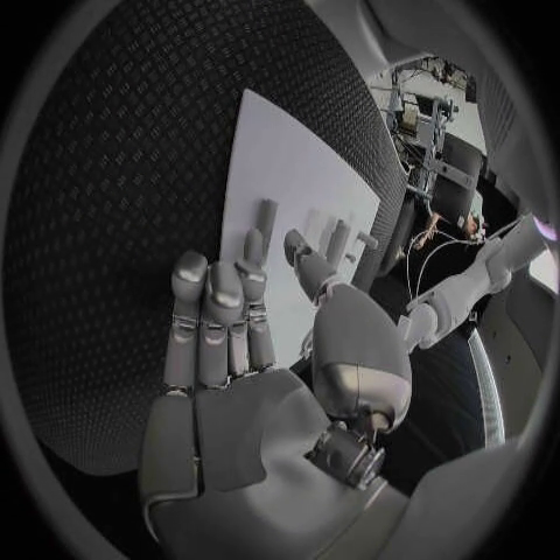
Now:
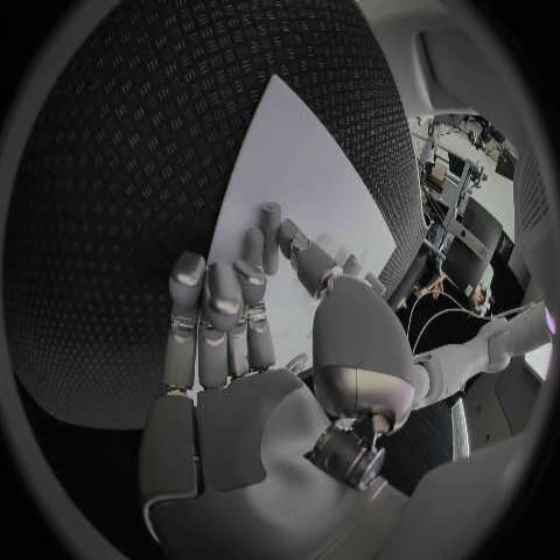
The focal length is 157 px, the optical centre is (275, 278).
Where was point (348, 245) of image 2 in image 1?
[335, 214]
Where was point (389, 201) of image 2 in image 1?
[366, 163]
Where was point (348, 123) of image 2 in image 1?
[313, 107]
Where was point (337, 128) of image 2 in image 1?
[305, 115]
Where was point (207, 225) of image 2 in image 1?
[214, 235]
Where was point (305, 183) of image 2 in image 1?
[288, 173]
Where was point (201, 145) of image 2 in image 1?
[197, 168]
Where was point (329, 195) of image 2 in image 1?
[311, 175]
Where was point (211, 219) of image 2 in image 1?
[217, 229]
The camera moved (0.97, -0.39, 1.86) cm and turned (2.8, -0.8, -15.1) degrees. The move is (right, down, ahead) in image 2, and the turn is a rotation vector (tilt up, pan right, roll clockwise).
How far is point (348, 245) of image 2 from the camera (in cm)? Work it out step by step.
In image 1: (335, 214)
Lens distortion: too large to triangulate
Depth ≈ 19.7 cm
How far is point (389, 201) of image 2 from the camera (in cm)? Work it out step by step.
In image 1: (366, 163)
Lens distortion: too large to triangulate
Depth ≈ 20.4 cm
